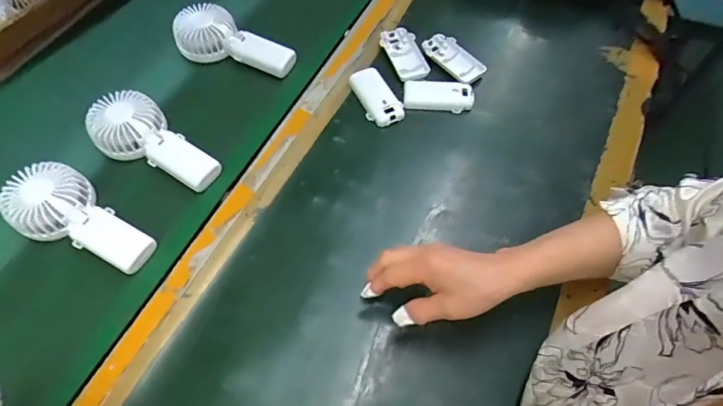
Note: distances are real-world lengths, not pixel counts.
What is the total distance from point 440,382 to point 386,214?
19.3cm

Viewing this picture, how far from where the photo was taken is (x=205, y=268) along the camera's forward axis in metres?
0.472

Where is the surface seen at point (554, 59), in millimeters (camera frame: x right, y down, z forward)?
(295, -219, 660)

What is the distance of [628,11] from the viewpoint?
779 millimetres

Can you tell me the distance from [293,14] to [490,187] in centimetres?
55.0

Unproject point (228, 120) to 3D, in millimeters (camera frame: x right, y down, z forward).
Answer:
(-204, -127, 661)

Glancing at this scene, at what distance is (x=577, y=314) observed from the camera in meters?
0.353

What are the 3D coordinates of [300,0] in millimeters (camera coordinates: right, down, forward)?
(-113, -378, 807)

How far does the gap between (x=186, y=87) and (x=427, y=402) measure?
0.525 m

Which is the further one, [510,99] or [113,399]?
[510,99]

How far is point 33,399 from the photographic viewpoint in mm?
511

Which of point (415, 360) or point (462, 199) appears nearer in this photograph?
point (415, 360)

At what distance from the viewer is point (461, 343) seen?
44.6cm

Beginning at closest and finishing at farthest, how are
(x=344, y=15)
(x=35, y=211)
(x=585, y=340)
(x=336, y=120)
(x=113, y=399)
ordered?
(x=585, y=340) → (x=113, y=399) → (x=35, y=211) → (x=336, y=120) → (x=344, y=15)

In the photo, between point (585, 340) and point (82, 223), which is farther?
point (82, 223)

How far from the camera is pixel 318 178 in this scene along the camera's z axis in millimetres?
536

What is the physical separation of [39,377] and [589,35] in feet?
3.066

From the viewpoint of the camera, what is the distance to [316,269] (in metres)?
0.483

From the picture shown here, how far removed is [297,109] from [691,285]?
46.1 centimetres

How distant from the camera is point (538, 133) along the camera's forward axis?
23.01 inches

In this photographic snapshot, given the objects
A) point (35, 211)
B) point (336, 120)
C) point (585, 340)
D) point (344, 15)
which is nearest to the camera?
point (585, 340)

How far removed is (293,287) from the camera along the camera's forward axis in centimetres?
47.1

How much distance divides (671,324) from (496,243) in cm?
24.6
